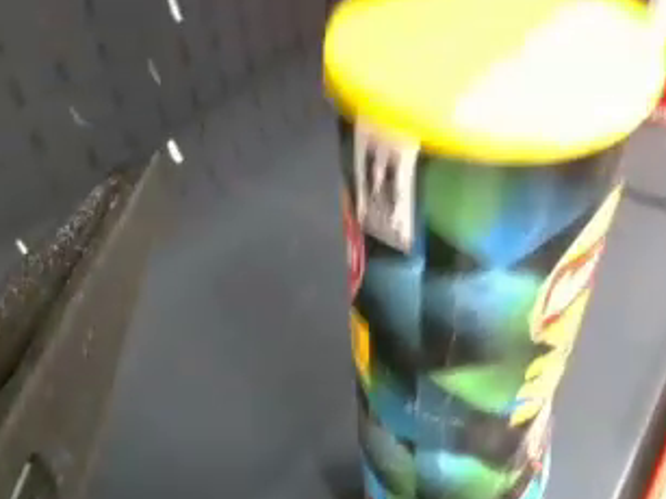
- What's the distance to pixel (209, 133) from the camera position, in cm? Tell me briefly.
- Depth: 40.9 cm.
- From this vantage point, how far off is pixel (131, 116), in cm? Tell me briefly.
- About 35.2 cm from the camera.
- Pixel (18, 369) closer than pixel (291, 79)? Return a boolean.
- true
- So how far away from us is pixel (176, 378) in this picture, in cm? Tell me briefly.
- Around 30.9 cm.
